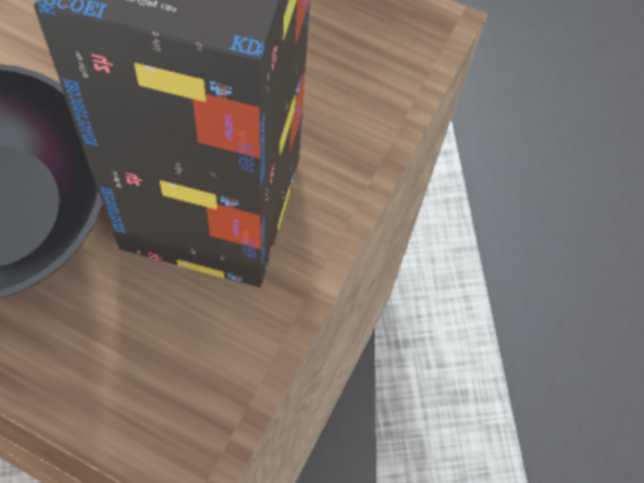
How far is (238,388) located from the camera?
0.470 metres

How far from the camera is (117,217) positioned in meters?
0.450

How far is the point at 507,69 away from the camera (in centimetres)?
183.9

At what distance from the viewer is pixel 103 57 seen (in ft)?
1.054

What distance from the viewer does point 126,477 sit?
45.3cm

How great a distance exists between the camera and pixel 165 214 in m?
0.432

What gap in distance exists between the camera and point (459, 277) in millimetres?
985

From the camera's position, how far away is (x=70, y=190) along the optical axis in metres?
0.491

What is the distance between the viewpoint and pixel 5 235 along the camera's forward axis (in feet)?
1.593

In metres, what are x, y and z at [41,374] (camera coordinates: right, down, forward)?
(-0.125, 0.059, 0.467)

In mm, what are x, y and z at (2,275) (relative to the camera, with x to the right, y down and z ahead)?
(-145, 16, 474)

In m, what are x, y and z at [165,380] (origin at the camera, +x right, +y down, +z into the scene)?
(-0.070, 0.062, 0.469)
